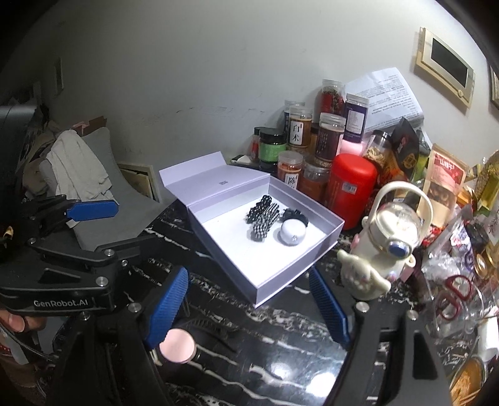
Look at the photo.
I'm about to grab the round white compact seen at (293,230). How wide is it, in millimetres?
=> I'd say 48 mm.
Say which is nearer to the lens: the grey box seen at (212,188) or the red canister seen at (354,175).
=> The red canister is in front.
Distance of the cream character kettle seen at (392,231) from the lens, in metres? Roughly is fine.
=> The cream character kettle seen at (392,231) sits about 0.19 m away.
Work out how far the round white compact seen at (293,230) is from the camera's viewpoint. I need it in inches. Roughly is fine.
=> Its depth is about 14 in.
